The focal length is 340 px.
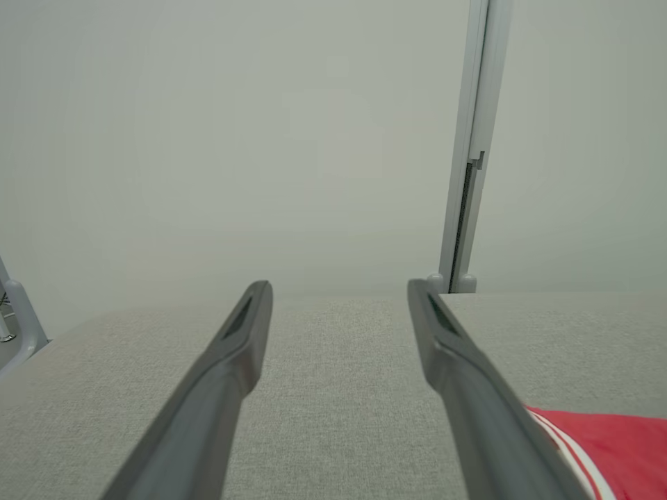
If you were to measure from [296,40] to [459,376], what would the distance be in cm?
67.2

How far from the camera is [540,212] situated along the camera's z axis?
694 millimetres

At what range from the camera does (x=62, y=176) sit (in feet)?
2.308

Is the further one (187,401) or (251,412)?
(251,412)

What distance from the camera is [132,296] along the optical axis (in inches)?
31.69

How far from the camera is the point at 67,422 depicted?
0.262 m

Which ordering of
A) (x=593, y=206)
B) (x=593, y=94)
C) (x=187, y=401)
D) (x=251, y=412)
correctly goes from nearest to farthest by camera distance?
(x=187, y=401) < (x=251, y=412) < (x=593, y=94) < (x=593, y=206)

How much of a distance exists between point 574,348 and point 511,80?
20.48 inches

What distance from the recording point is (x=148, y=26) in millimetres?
603

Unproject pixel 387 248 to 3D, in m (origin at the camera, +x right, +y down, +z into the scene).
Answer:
(0.121, -0.004, 0.743)

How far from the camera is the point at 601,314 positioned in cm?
37.3

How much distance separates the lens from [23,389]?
0.307 metres

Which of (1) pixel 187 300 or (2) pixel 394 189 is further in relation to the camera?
(1) pixel 187 300

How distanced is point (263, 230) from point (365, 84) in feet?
1.159

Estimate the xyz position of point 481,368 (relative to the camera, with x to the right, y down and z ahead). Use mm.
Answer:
(32, 26, 71)

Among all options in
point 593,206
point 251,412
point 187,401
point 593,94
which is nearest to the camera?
point 187,401

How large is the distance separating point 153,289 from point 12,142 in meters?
0.395

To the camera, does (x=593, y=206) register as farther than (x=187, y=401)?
Yes

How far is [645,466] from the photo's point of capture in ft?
0.600

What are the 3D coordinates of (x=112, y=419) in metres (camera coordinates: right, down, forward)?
(-0.173, 0.133, 0.262)

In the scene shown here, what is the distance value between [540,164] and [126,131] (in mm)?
818

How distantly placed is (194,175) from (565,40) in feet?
2.424

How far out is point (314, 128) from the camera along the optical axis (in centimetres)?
65.8
